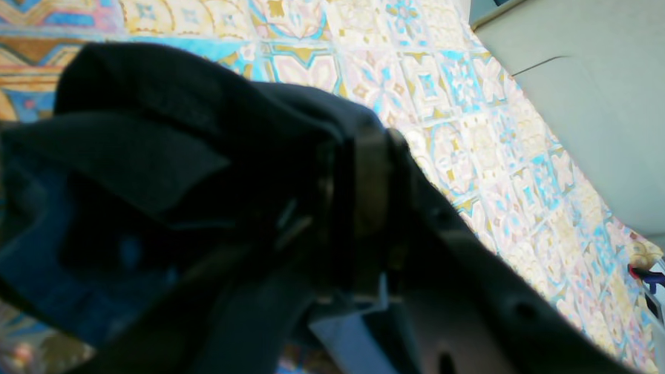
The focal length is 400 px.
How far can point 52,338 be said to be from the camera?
17.7 cm

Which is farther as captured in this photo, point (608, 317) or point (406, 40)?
point (608, 317)

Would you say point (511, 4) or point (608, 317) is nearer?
point (511, 4)

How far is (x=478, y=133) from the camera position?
500 millimetres

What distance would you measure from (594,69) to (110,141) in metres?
0.65

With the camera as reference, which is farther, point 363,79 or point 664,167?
point 664,167

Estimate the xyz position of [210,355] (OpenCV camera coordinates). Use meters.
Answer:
(-0.017, 0.024, 0.059)

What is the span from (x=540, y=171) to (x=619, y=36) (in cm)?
21.2

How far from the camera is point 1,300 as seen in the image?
0.570 feet

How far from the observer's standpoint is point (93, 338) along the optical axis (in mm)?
174

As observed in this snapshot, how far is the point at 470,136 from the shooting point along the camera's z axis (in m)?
0.48

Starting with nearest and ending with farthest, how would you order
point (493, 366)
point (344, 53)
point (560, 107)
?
point (493, 366), point (344, 53), point (560, 107)

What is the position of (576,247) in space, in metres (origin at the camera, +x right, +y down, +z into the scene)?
(0.396, 0.098, 0.627)

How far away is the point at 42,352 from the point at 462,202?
0.37 meters

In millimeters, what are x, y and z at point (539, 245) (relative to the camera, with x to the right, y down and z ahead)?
(287, 81, 538)

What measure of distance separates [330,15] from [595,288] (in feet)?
2.00

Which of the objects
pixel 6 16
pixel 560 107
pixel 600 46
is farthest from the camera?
pixel 560 107

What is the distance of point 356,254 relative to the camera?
3.87 inches

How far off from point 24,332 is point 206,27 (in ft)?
0.65

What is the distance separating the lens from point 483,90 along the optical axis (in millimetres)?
542

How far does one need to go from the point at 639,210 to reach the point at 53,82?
0.96 metres

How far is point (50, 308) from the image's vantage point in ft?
0.55

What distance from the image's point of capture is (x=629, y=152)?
2.184 ft
